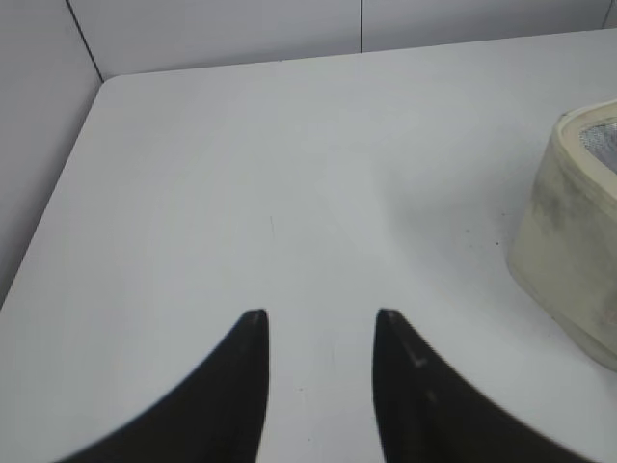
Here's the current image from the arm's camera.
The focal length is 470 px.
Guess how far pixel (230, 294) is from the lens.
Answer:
0.427 m.
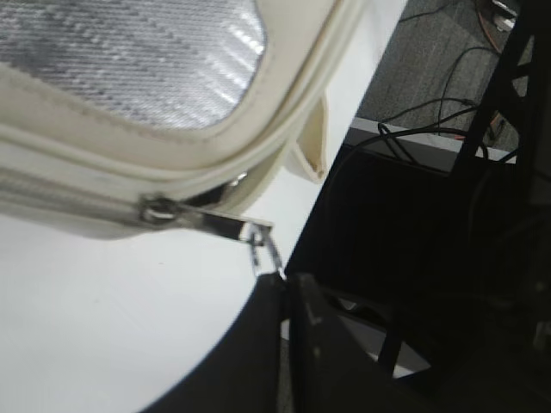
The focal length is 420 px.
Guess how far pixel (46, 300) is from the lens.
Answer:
0.223 m.
